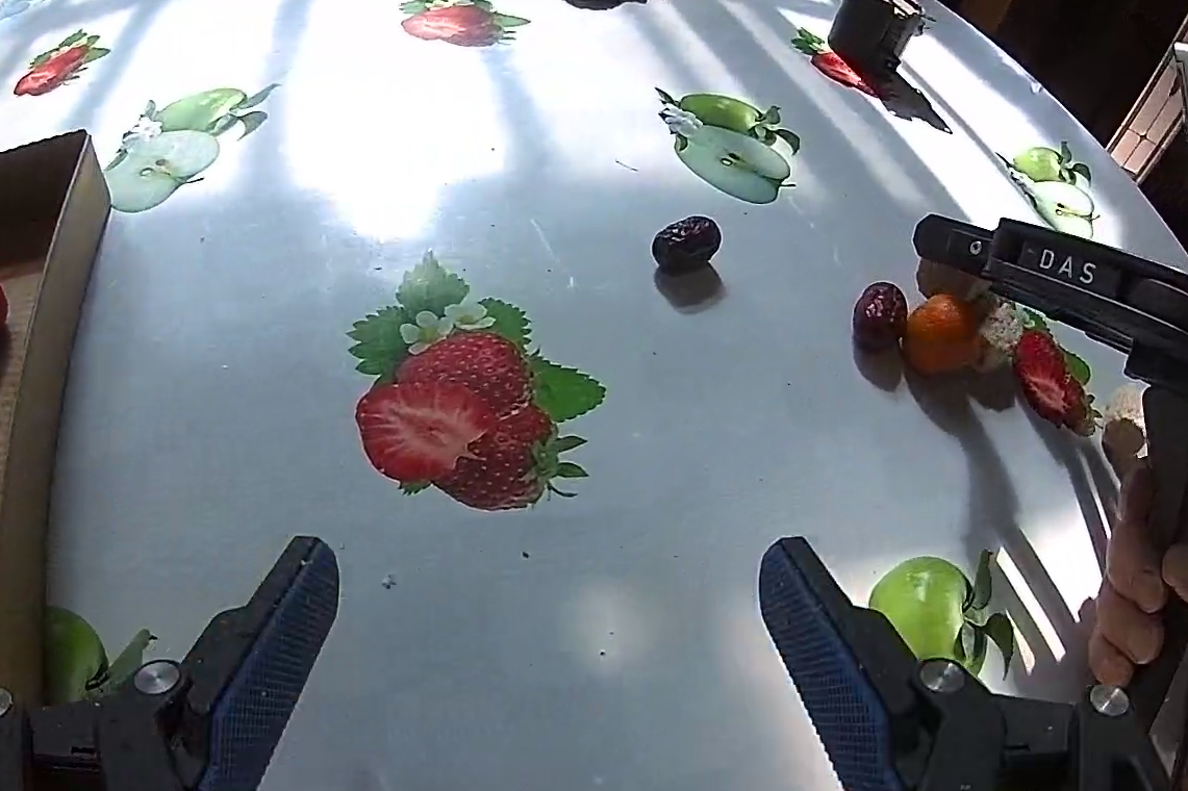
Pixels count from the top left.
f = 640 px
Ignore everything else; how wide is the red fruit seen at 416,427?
approx. 37 millimetres
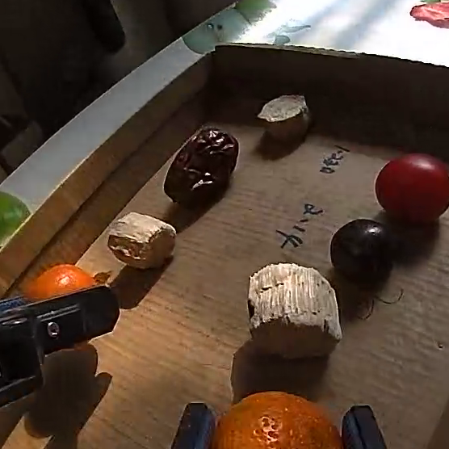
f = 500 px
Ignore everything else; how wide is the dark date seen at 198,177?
approx. 29 millimetres
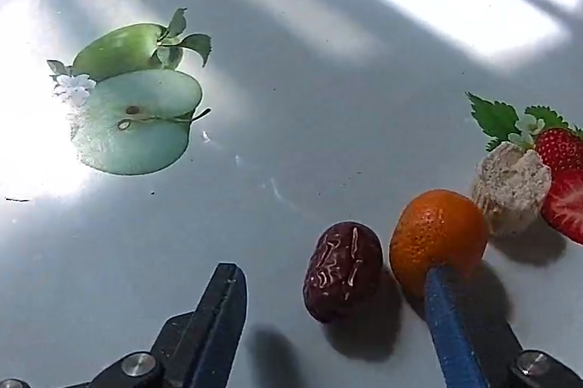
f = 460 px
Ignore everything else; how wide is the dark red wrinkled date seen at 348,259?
approx. 20 millimetres
